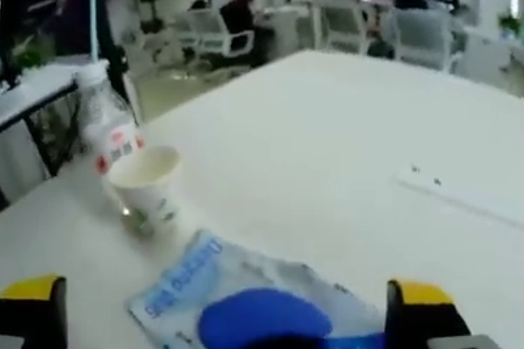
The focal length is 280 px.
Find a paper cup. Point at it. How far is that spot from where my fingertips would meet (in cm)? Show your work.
Where the fingertips would meet: at (245, 273), depth: about 12.8 cm
Paper cup: at (144, 174), depth: about 26.1 cm
Ahead = object depth - fingertip depth = 26.1 - 12.8 = 13.3 cm
Right of the fingertips: about -8.7 cm
Down from the fingertips: about -4.2 cm
Straight-line distance = sqrt(ahead^2 + right^2 + down^2) = sqrt(13.3^2 + (-8.7)^2 + (-4.2)^2) = 16.4 cm
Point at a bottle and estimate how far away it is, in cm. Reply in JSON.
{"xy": [111, 136], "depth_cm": 26.1}
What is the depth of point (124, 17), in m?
4.561
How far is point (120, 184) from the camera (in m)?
0.244
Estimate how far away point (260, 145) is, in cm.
40.7
